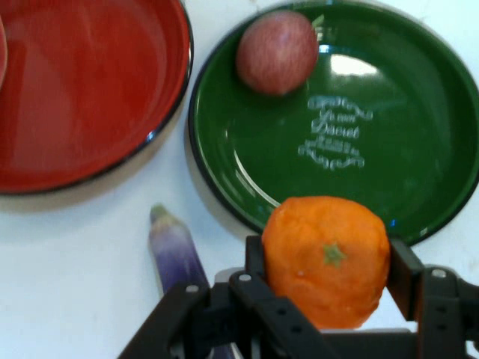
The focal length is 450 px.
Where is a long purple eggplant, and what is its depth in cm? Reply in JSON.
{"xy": [178, 265], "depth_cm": 31.1}
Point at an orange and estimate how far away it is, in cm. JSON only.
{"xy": [326, 243], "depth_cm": 15.8}
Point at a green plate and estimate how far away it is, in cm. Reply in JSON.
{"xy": [378, 132], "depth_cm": 37.0}
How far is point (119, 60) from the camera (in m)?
0.392
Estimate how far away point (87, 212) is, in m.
0.351
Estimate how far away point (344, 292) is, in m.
0.154
